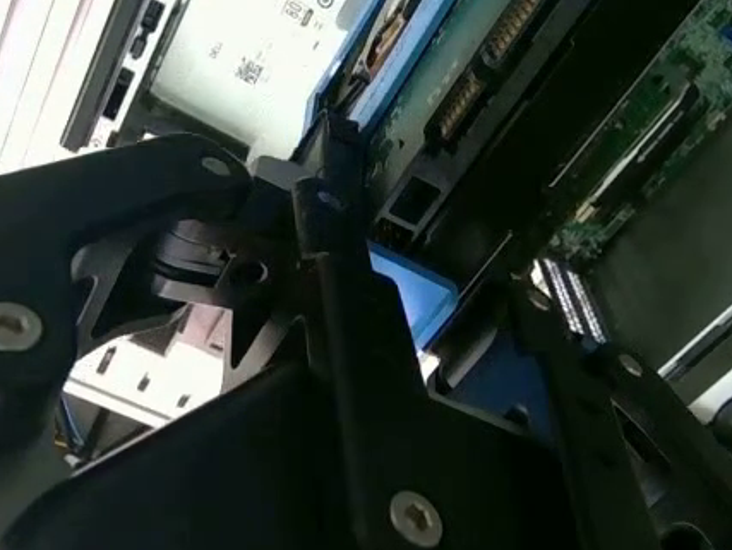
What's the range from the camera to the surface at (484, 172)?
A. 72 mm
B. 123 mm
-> B
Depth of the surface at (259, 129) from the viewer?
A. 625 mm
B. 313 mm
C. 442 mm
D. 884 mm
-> B
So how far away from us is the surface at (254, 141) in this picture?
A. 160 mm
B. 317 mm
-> B
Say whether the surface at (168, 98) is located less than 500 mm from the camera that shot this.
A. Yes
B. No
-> A
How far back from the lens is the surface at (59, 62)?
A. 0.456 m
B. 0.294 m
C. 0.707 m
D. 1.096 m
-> A
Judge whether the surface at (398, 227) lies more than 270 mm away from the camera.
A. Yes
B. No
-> B
